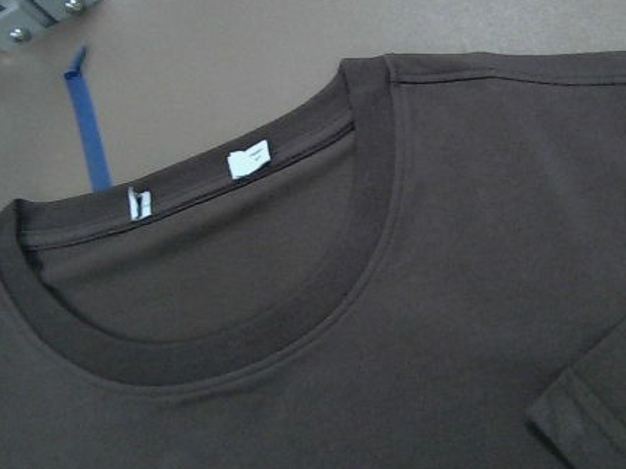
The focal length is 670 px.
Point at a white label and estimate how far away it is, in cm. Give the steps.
Position in the image: (247, 161)
Endpoints: (229, 167), (267, 152)
Size in the image = √((267 - 229)² + (167 - 152)²) = 41 px
Actual size ≈ 1.8 cm
Distance from the camera = focal length · actual size / size in the image = 670 · 1.8 / 41 = 29.4 cm
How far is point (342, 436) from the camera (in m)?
0.24
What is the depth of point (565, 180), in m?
0.25
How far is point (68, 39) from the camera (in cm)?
34.6
